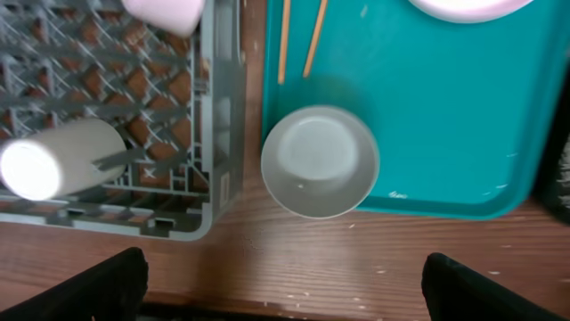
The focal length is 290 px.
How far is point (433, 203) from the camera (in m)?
0.349
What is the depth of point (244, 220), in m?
0.375
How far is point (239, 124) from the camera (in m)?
0.320
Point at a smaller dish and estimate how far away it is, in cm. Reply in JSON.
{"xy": [319, 155], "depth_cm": 34.2}
